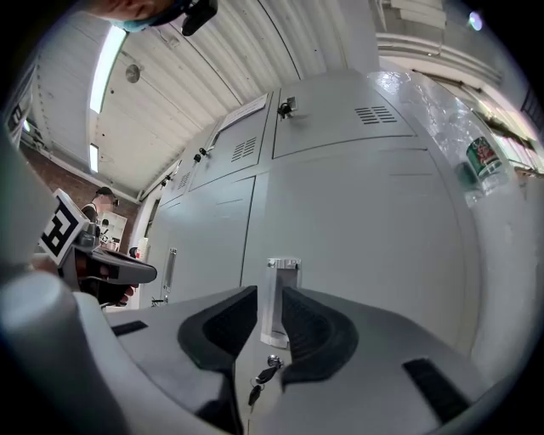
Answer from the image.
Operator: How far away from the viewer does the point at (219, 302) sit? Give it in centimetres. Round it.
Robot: Around 7 centimetres.
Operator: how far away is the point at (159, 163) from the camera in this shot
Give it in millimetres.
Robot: Around 1972 millimetres.
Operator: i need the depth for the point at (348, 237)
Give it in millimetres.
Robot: Around 127 millimetres.
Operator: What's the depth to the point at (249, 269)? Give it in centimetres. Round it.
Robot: Around 17 centimetres.
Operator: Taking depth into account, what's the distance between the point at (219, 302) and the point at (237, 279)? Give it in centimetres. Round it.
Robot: Around 11 centimetres.
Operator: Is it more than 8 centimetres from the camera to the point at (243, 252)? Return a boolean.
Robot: True
